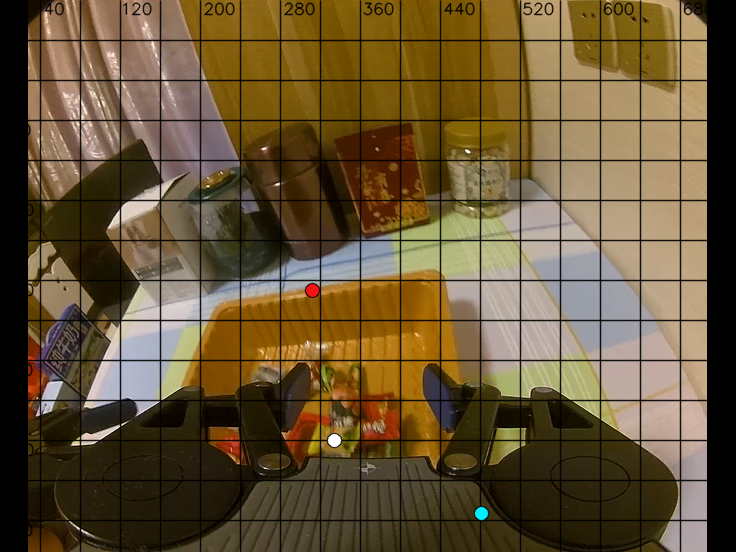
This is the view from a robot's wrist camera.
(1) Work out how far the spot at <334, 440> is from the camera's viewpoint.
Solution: About 24.4 cm
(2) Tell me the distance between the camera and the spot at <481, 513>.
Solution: About 4.2 cm
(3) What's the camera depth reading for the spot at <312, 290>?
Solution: About 33.6 cm
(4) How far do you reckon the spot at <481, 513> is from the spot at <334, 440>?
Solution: About 22.4 cm
